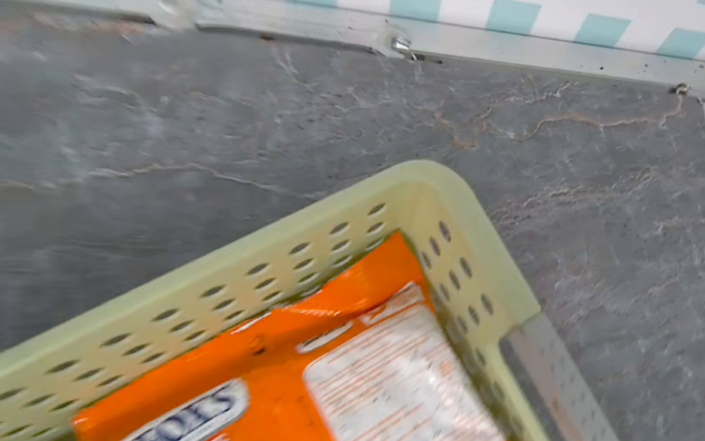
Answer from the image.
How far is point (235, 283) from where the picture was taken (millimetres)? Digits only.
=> 186
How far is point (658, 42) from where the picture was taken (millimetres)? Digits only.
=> 330
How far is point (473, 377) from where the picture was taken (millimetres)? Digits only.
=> 220
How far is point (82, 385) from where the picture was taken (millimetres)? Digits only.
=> 193
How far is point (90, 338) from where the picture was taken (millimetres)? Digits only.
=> 167
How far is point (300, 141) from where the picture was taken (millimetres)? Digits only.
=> 280
